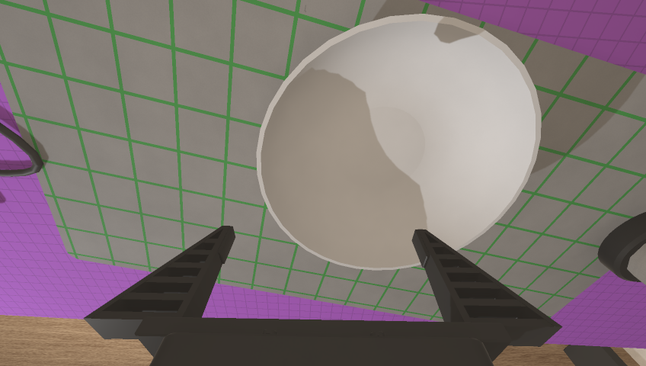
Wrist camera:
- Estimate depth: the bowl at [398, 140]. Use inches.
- 8.0 inches.
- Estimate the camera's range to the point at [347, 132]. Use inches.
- 7.8 inches.
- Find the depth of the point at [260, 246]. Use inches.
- 10.7 inches.
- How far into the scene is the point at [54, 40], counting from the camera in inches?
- 6.8 inches.
